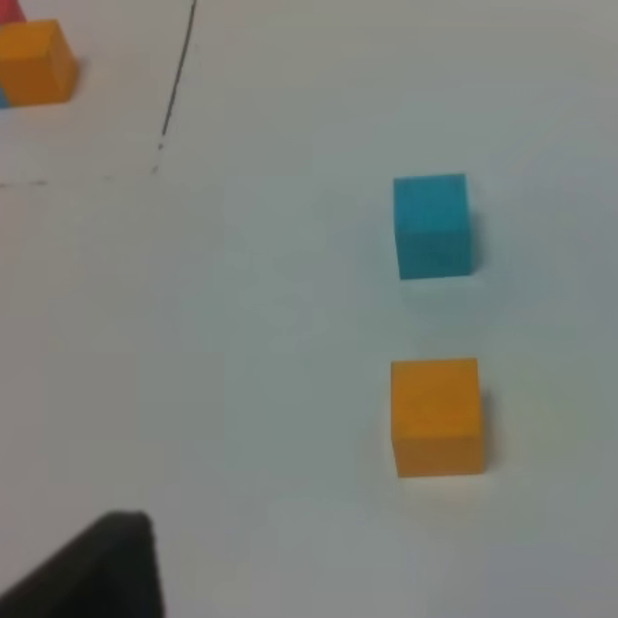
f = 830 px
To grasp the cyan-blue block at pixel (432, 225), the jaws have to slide right.
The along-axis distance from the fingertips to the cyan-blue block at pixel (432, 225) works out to 32.3 centimeters.
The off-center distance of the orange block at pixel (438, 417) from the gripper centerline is 1.4 centimeters right.
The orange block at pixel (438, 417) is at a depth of 36.4 centimeters.
